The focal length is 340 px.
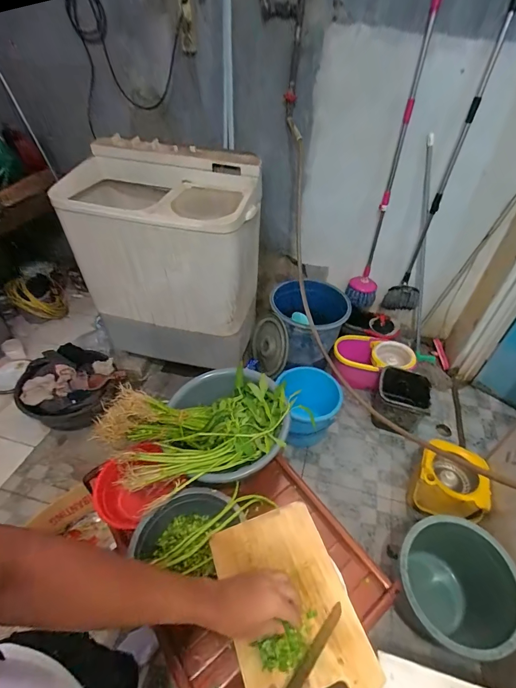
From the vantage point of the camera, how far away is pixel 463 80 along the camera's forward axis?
4.589 ft

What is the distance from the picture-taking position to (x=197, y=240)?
1316mm

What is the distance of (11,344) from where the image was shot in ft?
5.55

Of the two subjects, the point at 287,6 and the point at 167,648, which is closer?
the point at 167,648

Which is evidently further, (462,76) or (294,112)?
(294,112)

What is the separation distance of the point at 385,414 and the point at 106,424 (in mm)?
1376

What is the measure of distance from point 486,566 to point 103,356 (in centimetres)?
180.9

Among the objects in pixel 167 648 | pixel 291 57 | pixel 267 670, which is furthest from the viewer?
pixel 291 57

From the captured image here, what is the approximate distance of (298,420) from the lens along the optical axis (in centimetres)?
136.4

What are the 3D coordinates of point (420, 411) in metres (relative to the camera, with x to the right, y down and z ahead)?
(0.780, 0.330, 1.553)

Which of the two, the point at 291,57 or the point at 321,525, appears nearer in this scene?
the point at 321,525

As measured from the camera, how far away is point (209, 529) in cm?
67.7

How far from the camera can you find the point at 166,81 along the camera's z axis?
1423 millimetres

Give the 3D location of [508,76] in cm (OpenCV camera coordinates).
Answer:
(100.2, -105.9, 132.5)

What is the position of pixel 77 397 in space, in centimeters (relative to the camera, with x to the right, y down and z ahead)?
(-77.9, 23.9, 149.6)

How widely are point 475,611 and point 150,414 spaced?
1245mm

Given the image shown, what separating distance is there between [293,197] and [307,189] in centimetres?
85.2

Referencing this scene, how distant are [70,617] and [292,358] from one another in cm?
154.2

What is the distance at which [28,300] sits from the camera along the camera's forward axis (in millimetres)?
1943

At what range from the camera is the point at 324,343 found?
5.866 feet

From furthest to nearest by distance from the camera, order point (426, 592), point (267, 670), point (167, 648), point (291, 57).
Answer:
point (291, 57) > point (426, 592) > point (167, 648) > point (267, 670)

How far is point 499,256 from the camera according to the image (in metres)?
1.71

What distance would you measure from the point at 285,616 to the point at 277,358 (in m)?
1.30
